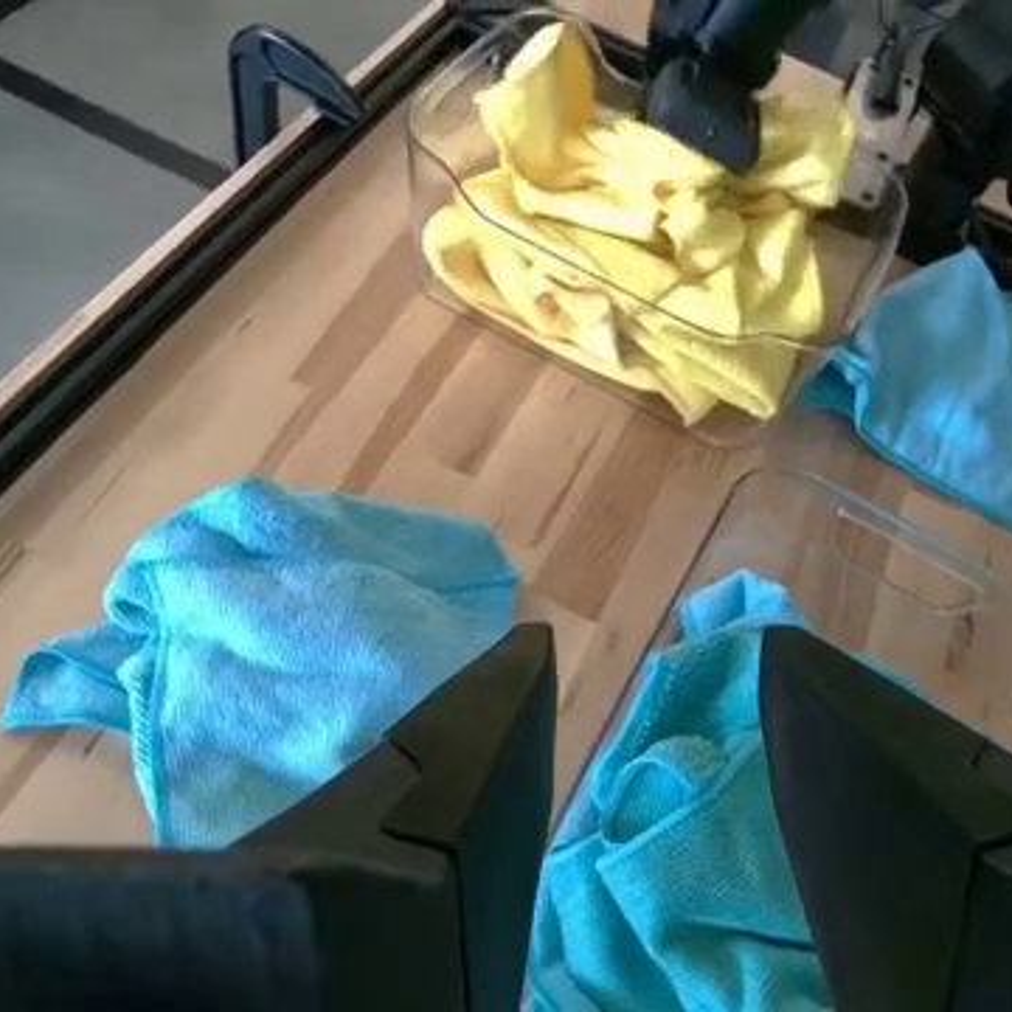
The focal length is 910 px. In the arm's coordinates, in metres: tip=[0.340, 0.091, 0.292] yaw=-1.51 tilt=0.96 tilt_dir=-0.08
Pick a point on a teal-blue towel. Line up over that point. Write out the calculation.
Teal-blue towel: pixel (670, 915)
Where the gripper would land: (471, 989)
Error right in the picture ~ 0.060 m
Error up in the picture ~ 0.014 m
Picture right, in the arm's axes = (cos(yaw), sin(yaw)) = (cos(-1.51), sin(-1.51)) = (0.061, -0.998)
Picture up, in the arm's axes = (-sin(yaw), cos(yaw)) = (0.998, 0.061)
Move = error right * picture right + error up * picture up = 0.060 * (0.061, -0.998) + 0.014 * (0.998, 0.061) = (0.018, -0.059) m
Goal = tip + move = (0.340, 0.091) + (0.018, -0.059) = (0.358, 0.032) m
Distance to move = sqrt(0.018**2 + (-0.059)**2) = 0.062 m
Lined up already (within 0.02 m)? 0.062 >= 0.02, so no
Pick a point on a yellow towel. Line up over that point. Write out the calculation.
Yellow towel: pixel (608, 206)
Where the gripper would land: (471, 989)
Error right in the picture ~ 0.040 m
Error up in the picture ~ 0.360 m
Picture right, in the arm's axes = (cos(yaw), sin(yaw)) = (cos(-1.51), sin(-1.51)) = (0.061, -0.998)
Picture up, in the arm's axes = (-sin(yaw), cos(yaw)) = (0.998, 0.061)
Move = error right * picture right + error up * picture up = 0.040 * (0.061, -0.998) + 0.360 * (0.998, 0.061) = (0.362, -0.018) m
Goal = tip + move = (0.340, 0.091) + (0.362, -0.018) = (0.702, 0.073) m
Distance to move = sqrt(0.362**2 + (-0.018)**2) = 0.362 m
Lined up already (within 0.02 m)? 0.362 >= 0.02, so no
